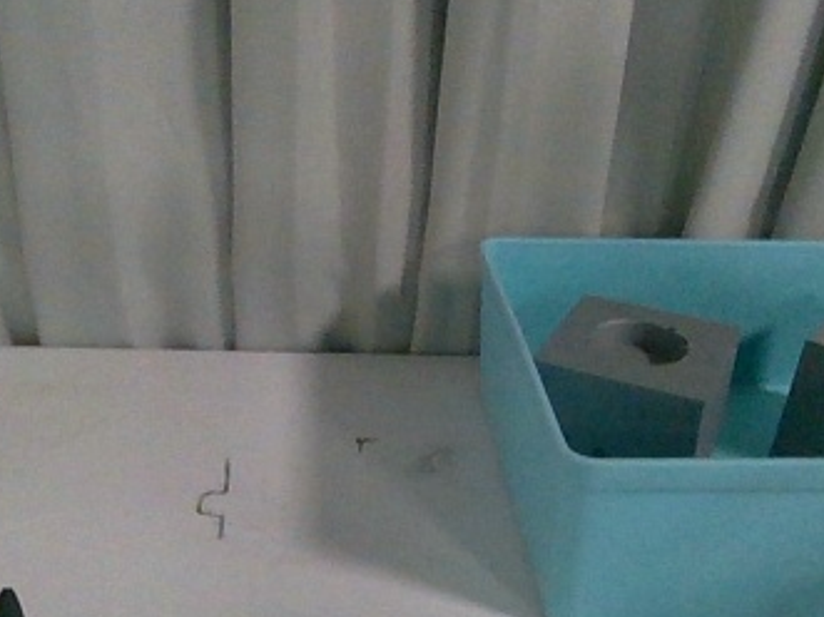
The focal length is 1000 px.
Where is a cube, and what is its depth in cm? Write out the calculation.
Position in the image: (633, 376)
Opposite edges: (539, 365), (724, 402)
Size in pixels = sqrt((724 - 539)^2 + (402 - 365)^2) = 189 px
Actual size: about 9.1 cm
Depth = focal length * actual size / size in pixels = 1000 * 9.1 / 189 = 48.1 cm
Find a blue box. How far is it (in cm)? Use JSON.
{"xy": [738, 538], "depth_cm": 42.2}
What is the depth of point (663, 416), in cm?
48.6
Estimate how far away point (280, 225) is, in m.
0.62
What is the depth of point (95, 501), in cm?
53.8
